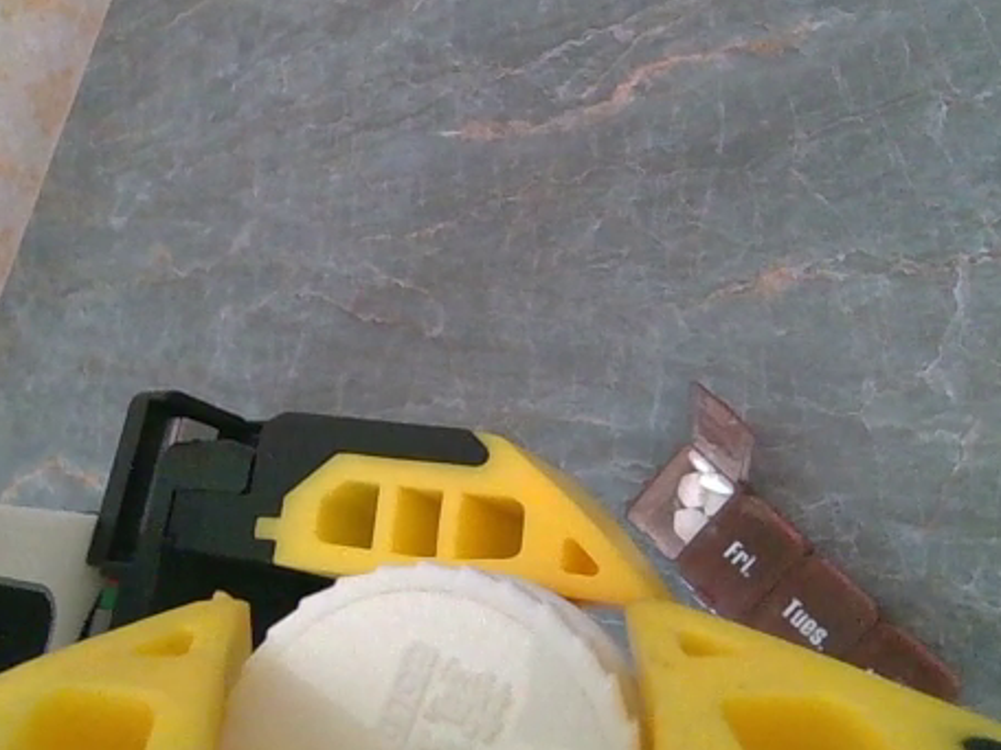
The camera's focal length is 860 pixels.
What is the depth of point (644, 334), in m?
0.354
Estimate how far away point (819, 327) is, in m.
0.316
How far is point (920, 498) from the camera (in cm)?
28.7
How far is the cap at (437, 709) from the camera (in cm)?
7.8
